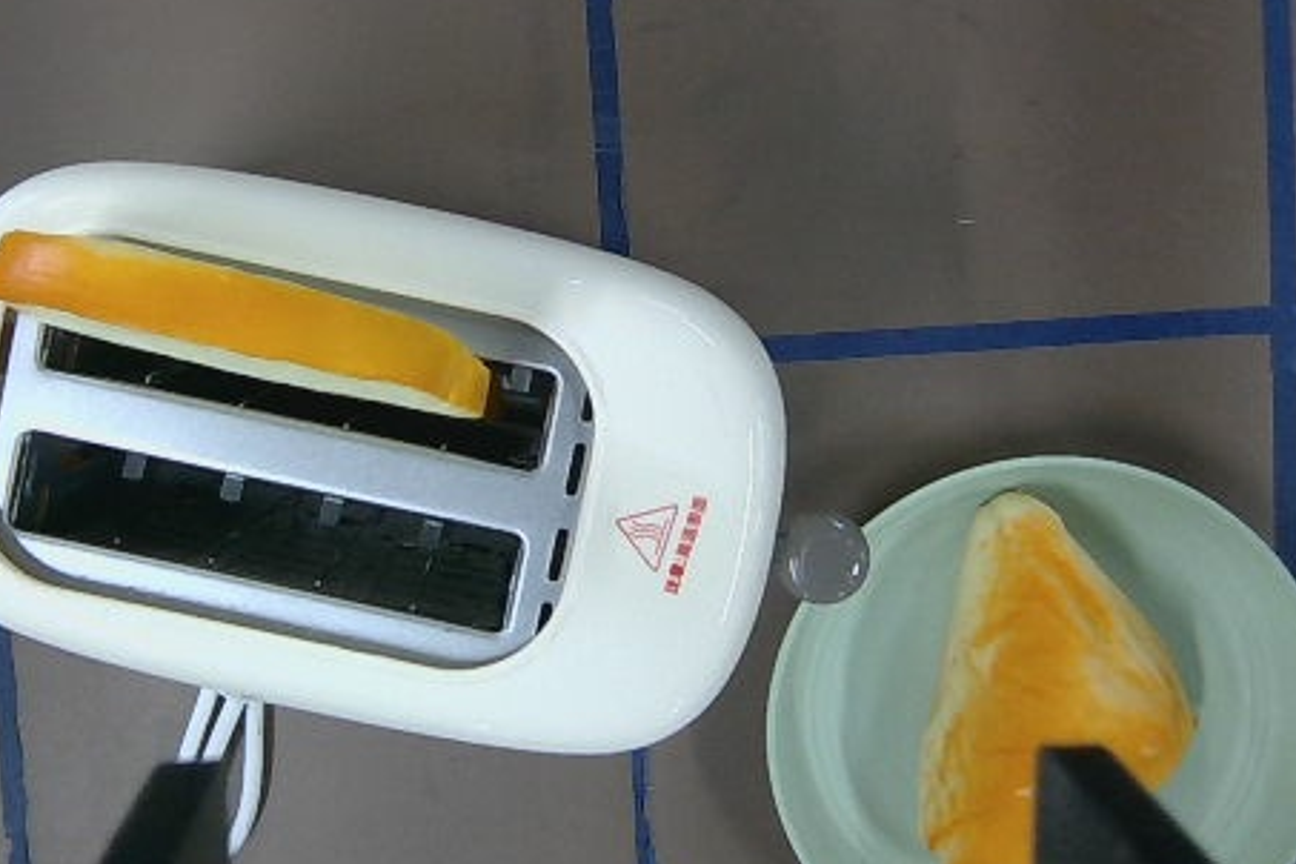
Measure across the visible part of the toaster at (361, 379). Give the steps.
Real size ≈ 13.0 cm
Opposite edges: (293, 704), (399, 203)
Apparent size = √((399 − 293)² + (704 − 203)²) = 512 px
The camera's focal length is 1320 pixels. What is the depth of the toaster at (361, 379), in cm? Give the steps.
Distance from the camera = focal length × real size ÷ apparent size = 1320 × 13.0 ÷ 512 = 33.5 cm
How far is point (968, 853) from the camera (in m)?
0.46
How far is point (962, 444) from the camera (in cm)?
49.0
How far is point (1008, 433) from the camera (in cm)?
48.8
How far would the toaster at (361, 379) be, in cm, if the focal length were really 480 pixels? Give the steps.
Distance from the camera = focal length × real size ÷ apparent size = 480 × 13.0 ÷ 512 = 12.2 cm
